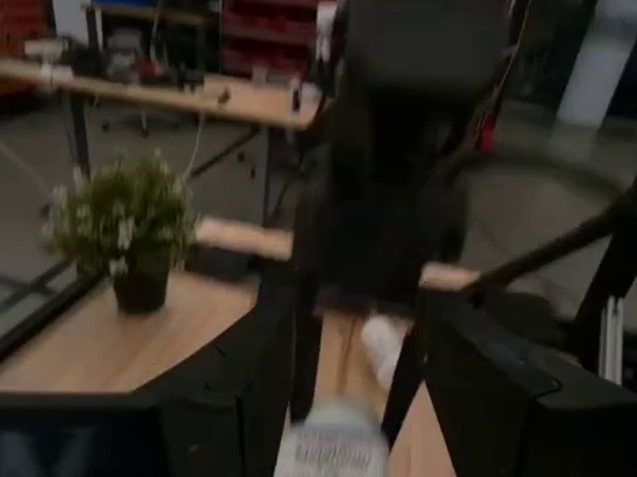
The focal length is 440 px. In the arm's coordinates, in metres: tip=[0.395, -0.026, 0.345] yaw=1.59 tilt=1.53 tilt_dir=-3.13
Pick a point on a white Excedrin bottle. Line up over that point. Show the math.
White Excedrin bottle: at (334, 447)
Going straight down, the gripper lands: below the picture
Error right in the picture ≈ 0.011 m
Error up in the picture ≈ 0.060 m
Picture right, in the arm's axes = (cos(yaw), sin(yaw)) = (cos(1.59), sin(1.59)) = (-0.019, 1.000)
Picture up, in the arm's axes = (-sin(yaw), cos(yaw)) = (-1.000, -0.019)
Move = error right × picture right + error up × picture up = 0.011 × (-0.019, 1.000) + 0.060 × (-1.000, -0.019) = (-0.060, 0.010) m
Goal = tip + move = (0.395, -0.026) + (-0.060, 0.010) = (0.335, -0.016) m
Length of the move = √((-0.060)² + 0.010²) = 0.061 m
Lined up already (within 0.02 m)? 0.061 ≥ 0.02, so no
